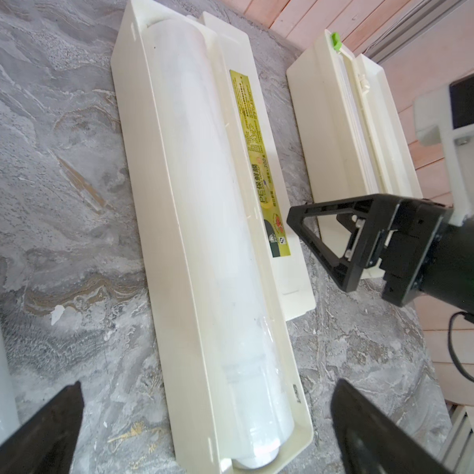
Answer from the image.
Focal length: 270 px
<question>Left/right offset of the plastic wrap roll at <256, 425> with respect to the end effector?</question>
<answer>Maybe 1.3 in to the right.</answer>
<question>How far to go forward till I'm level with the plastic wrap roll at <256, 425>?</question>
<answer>1.5 in forward.</answer>
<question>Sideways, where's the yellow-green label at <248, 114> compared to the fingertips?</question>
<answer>Roughly 1.8 in to the right.</answer>
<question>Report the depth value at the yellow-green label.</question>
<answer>Somewhere near 11.5 in.</answer>
